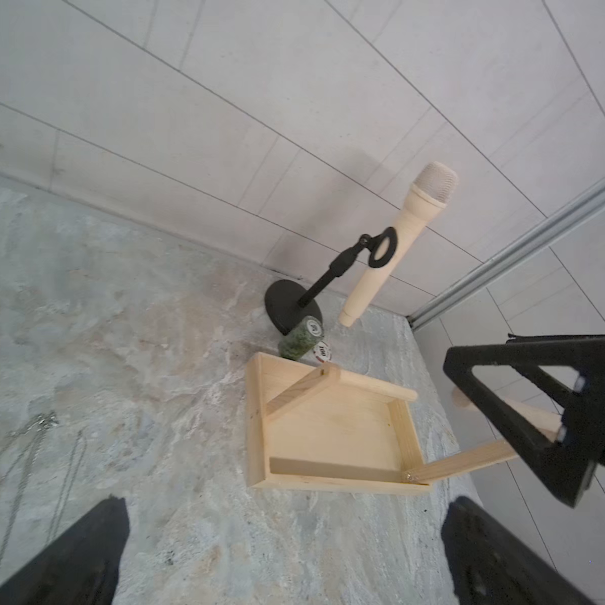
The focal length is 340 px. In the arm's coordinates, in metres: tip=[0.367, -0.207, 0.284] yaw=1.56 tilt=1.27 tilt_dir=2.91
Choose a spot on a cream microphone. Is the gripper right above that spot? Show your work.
Cream microphone: pixel (432, 187)
Where the gripper would land: (86, 593)
Offset right in the image ≈ 0.191 m
Offset up in the image ≈ 0.335 m
Image right, in the arm's axes = (cos(yaw), sin(yaw)) = (cos(1.56), sin(1.56)) = (0.011, 1.000)
Image up, in the arm's axes = (-sin(yaw), cos(yaw)) = (-1.000, 0.011)
Move = offset right · image right + offset up · image up = 0.191 · (0.011, 1.000) + 0.335 · (-1.000, 0.011) = (-0.333, 0.195) m
New position = tip + move = (0.367, -0.207) + (-0.333, 0.195) = (0.034, -0.012) m
Distance to move = √((-0.333)² + 0.195²) = 0.386 m
Lined up (within 0.02 m)? 0.386 ≥ 0.02, so no
